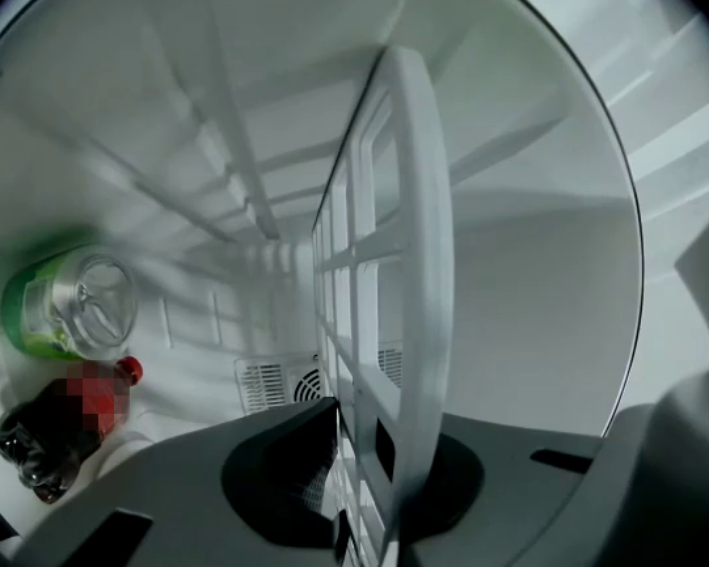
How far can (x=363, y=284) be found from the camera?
0.226ft

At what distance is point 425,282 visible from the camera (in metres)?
0.038

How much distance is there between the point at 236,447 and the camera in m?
0.046

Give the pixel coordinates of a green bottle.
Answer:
(68,307)

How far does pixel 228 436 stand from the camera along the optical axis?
5.0cm

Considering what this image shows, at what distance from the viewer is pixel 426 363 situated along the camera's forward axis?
0.126 ft

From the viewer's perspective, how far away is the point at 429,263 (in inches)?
1.49

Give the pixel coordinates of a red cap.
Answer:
(130, 371)

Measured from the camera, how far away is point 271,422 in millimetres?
63

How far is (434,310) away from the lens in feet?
0.125

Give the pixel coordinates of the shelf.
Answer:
(416, 223)

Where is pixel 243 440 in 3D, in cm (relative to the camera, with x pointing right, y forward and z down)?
(-3.7, 4.9, 5.2)
